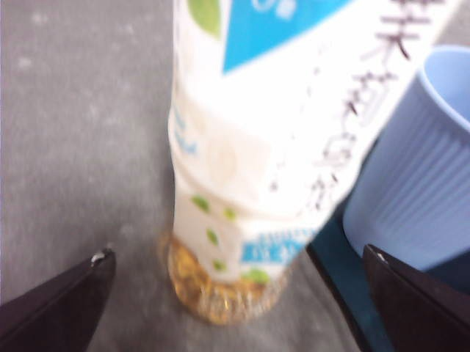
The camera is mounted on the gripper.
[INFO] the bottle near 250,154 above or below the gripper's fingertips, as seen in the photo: above
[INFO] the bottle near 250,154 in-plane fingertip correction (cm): right 0, then up 5
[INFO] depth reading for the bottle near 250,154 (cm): 8
